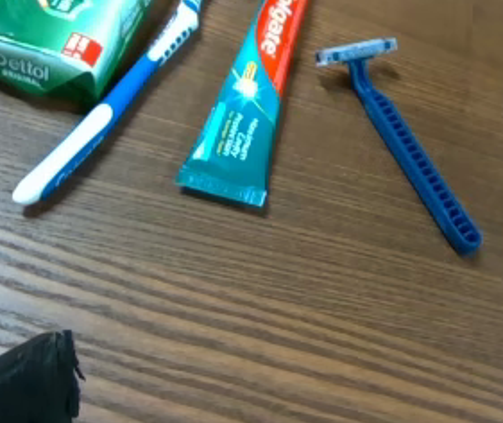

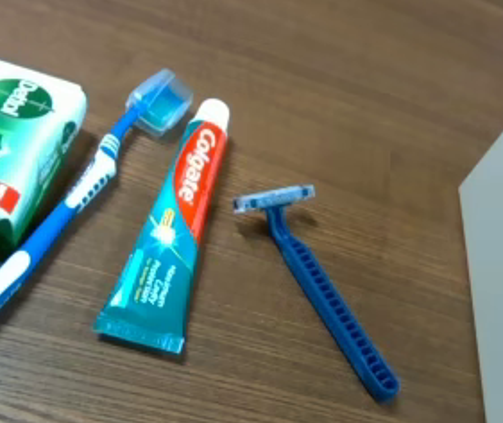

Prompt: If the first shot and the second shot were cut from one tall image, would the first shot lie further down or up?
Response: down

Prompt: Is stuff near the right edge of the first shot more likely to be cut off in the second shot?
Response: no

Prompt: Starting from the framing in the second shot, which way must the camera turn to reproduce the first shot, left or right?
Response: left

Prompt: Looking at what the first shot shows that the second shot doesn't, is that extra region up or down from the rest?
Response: down

